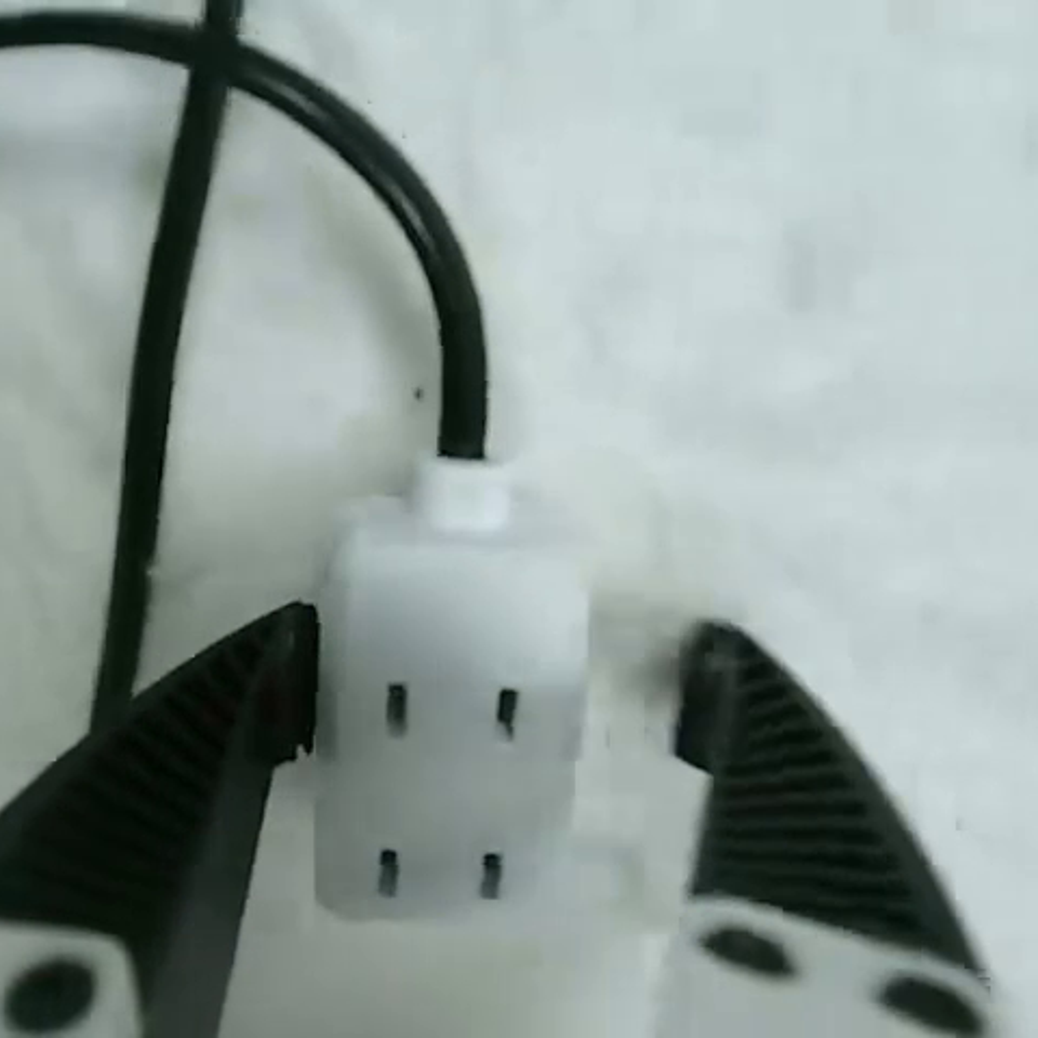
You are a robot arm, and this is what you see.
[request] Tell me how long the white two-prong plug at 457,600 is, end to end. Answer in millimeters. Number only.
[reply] 58
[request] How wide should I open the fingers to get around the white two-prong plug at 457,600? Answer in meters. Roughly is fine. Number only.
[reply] 0.03
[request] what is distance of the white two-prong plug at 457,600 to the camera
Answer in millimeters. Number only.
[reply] 115
